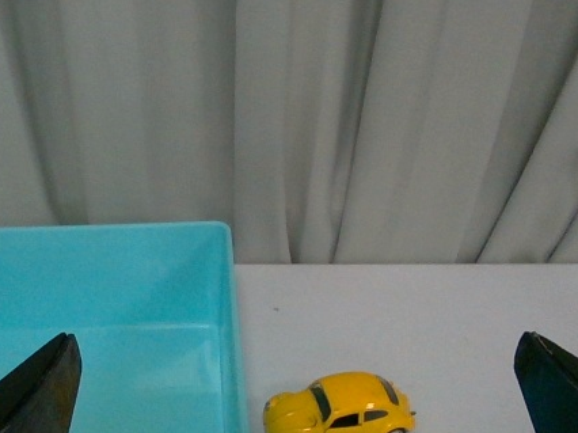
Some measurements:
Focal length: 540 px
Query: Estimate the distance that separates the toy near 338,416 and the surface at 61,315. No need to be exact.
Result: 25cm.
Query: does the toy near 338,416 sit further than 88cm away from the lens
Yes or no?
Result: No.
Query: Work out whether the surface at 434,216 or the surface at 197,422 is the more distant one.
Result: The surface at 434,216.
Query: Estimate the camera's range to the surface at 436,354. No need to be exact.
Result: 47cm.
Query: How far would I have to move to get from the surface at 236,107 to the surface at 434,216 in a straight line? No need to be exact.
Result: 23cm.
